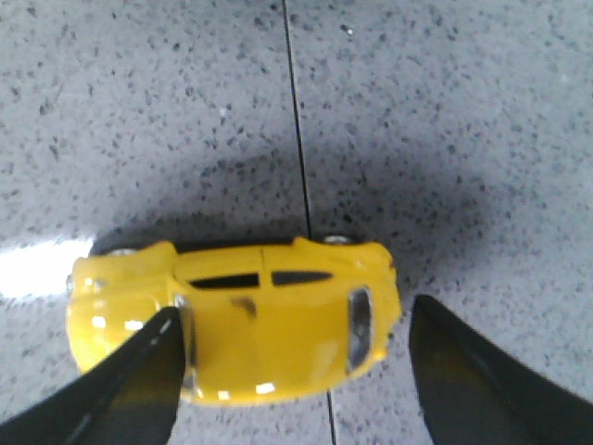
Prompt: Gripper-to-yellow beetle seen at <284, 322> alignment offset, please. Report lengths in mm.
Response: left 5 mm / up 6 mm

